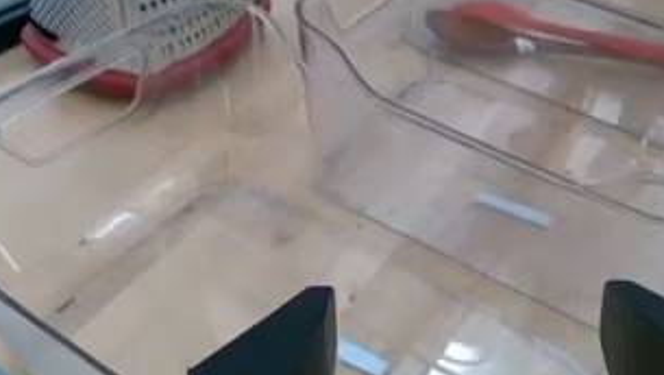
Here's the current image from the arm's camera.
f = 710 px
closer to camera (point (x=81, y=267) vs point (x=314, y=158)) - Point (x=81, y=267).
point (x=567, y=110) to point (x=314, y=158) straight line - 0.181 m.
estimated depth of point (x=349, y=328) - 0.336 m.
point (x=127, y=138) camera distance - 0.434 m.
which farther point (x=22, y=367) or point (x=567, y=110) - Point (x=567, y=110).
lens-to-point (x=238, y=182) distance - 0.408 m.
